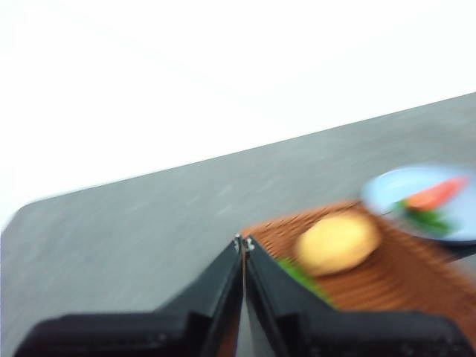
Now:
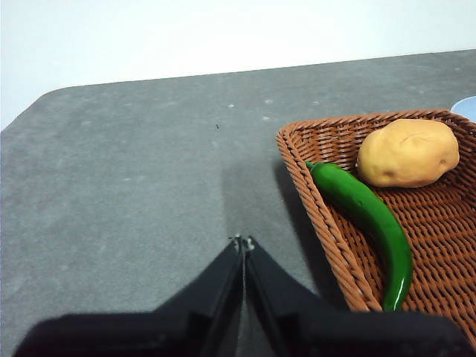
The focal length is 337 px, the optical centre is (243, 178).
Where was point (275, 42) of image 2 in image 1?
[221, 135]
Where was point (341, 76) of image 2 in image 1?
[280, 157]
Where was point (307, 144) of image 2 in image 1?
hidden
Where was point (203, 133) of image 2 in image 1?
[170, 236]
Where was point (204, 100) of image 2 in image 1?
[167, 199]
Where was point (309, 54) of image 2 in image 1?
[251, 140]
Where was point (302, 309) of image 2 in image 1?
on the gripper
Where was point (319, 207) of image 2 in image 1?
hidden
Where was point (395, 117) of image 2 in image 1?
[324, 212]
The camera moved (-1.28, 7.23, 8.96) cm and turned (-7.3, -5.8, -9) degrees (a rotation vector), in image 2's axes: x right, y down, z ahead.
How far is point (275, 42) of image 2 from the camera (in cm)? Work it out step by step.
In image 1: (221, 135)
Lens distortion: small
Corrected for the turn = (221, 135) rotated by (7.3, 5.8, 9) degrees = (266, 90)
Shift in y = 90 − 42 = 48 px
Pixels from centre = 90 − 178 = -88 px
Depth = (focal length × move down − pixels from centre × move ahead) ÷ shift = (337 × 7.23 − (-88) × 8.96) ÷ 48 = (2436.51 − (-788.48)) ÷ 48 = 3224.99 ÷ 48 = 67.2 cm
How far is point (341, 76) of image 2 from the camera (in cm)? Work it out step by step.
In image 1: (280, 157)
Lens distortion: small
Corrected for the turn = (280, 157) rotated by (7.3, 5.8, 9) degrees = (322, 122)
Shift in y = 122 − 76 = 46 px
Pixels from centre = 122 − 178 = -56 px
Depth = (focal length × move down − pixels from centre × move ahead) ÷ shift = (337 × 7.23 − (-56) × 8.96) ÷ 46 = (2436.51 − (-501.76)) ÷ 46 = 2938.27 ÷ 46 = 63.9 cm
